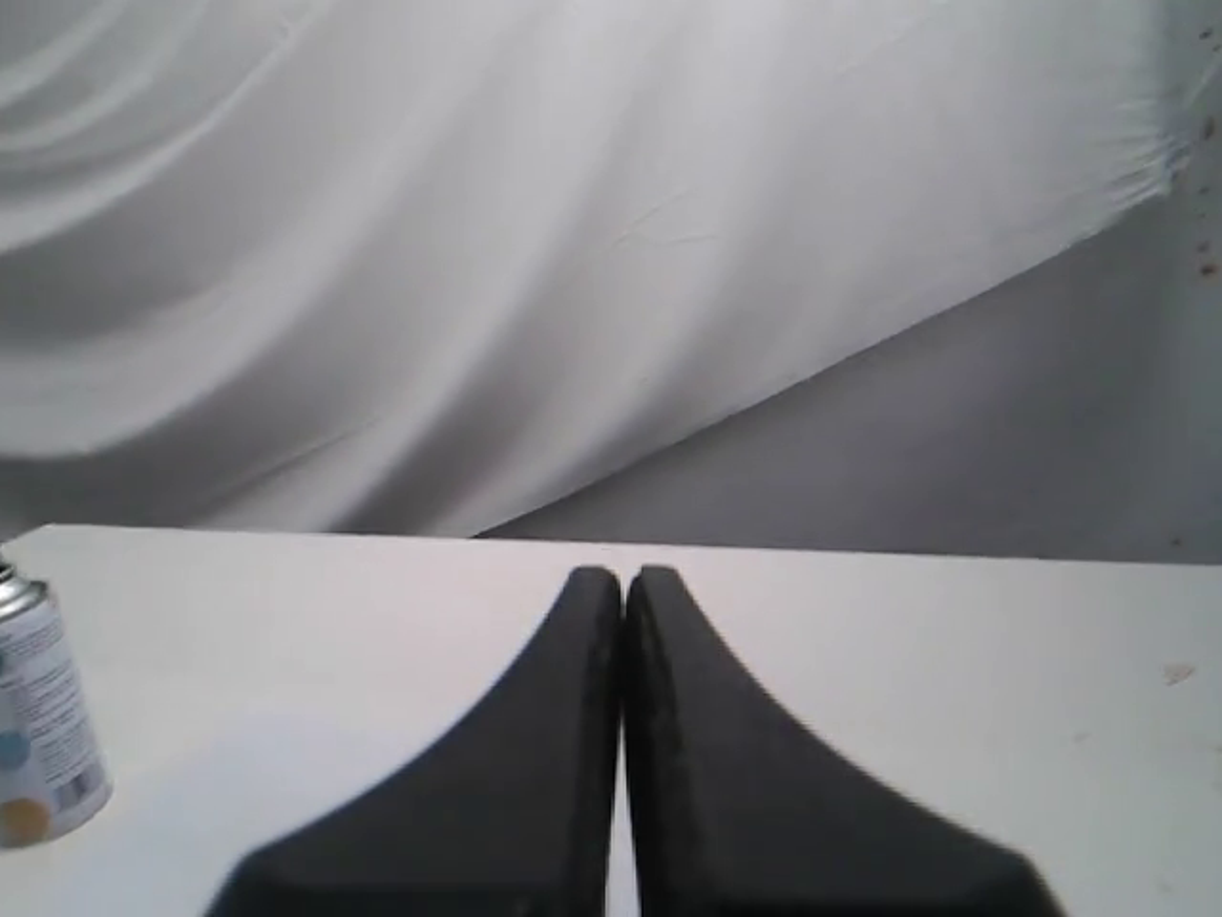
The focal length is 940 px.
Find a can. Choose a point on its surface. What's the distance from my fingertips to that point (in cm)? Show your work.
Where the fingertips would meet: pixel (621, 683), depth ≈ 12.0 cm
Can: pixel (39, 717), depth ≈ 50.7 cm
Ahead = object depth − fingertip depth = 50.7 − 12.0 = 38.7 cm
Right of the fingertips ≈ -30.6 cm
Down from the fingertips ≈ 12.6 cm
Straight-line distance = √(ahead² + right² + down²) = √(38.7² + (-30.6)² + 12.6²) = 50.9 cm
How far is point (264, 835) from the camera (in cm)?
49.0
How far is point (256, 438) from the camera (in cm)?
120.0
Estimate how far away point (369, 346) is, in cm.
110.5
